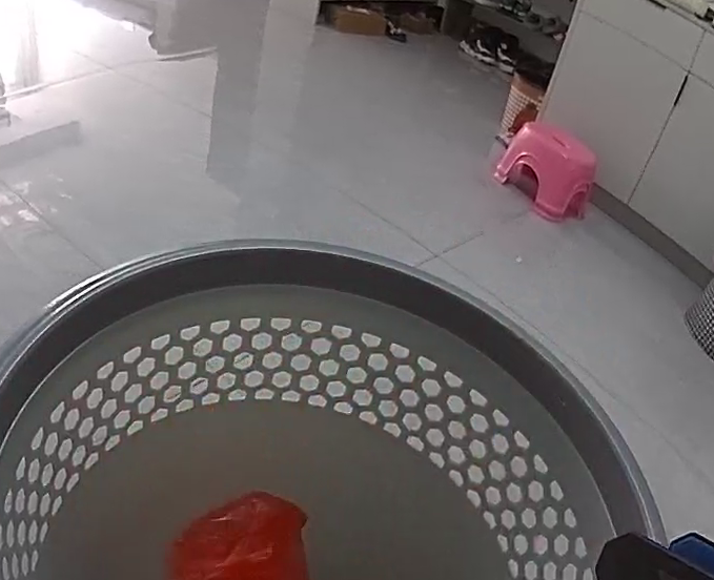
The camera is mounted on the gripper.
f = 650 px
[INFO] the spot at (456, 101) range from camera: 283 cm
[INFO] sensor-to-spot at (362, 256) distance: 29 cm
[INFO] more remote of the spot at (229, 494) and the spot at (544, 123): the spot at (544, 123)
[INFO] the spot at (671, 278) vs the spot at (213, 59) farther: the spot at (213, 59)
